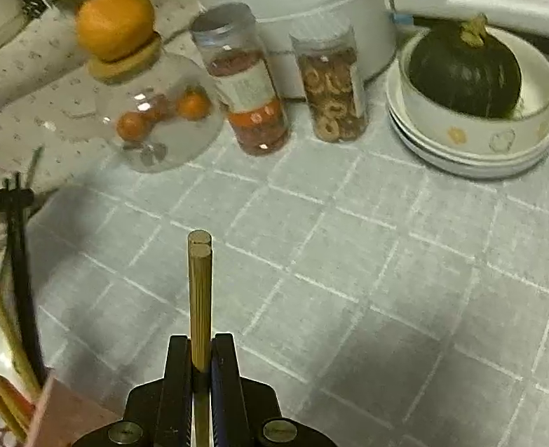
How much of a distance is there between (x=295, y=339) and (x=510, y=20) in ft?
1.197

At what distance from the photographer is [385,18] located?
419 millimetres

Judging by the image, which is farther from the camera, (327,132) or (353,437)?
(327,132)

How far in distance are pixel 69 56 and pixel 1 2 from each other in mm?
148

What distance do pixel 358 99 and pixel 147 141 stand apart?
0.223 meters

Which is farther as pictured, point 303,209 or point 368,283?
point 303,209

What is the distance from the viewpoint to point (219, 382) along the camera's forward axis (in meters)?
0.096

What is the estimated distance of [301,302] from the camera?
1.083ft

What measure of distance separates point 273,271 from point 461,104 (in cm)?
20.4

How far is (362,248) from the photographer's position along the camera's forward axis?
34.7 cm

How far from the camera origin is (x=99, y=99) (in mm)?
425

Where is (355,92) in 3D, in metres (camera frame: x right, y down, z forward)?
(0.078, -0.121, 0.384)

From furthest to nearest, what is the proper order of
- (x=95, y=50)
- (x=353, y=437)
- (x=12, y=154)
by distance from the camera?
(x=12, y=154) > (x=95, y=50) > (x=353, y=437)

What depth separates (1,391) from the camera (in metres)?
0.230

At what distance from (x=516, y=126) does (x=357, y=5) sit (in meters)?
0.190

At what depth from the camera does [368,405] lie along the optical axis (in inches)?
10.66

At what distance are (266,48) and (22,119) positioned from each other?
0.448 meters

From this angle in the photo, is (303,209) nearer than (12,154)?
Yes

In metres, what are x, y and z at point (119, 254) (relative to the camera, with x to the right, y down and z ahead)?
(-0.150, 0.030, 0.402)

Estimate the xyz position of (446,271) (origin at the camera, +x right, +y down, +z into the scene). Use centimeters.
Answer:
(13.5, 3.5, 31.7)

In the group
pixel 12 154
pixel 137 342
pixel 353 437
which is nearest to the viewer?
pixel 353 437

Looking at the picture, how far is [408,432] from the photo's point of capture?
0.253 m

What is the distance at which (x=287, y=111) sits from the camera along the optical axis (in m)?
0.470
